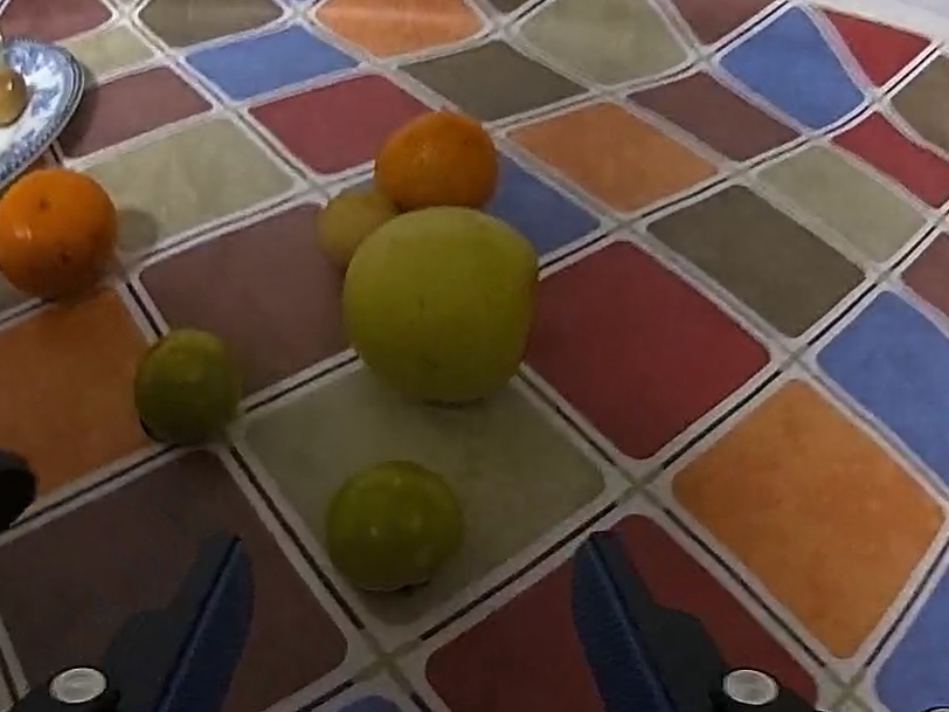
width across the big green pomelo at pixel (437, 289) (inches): 1.8
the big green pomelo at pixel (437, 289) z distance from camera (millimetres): 162
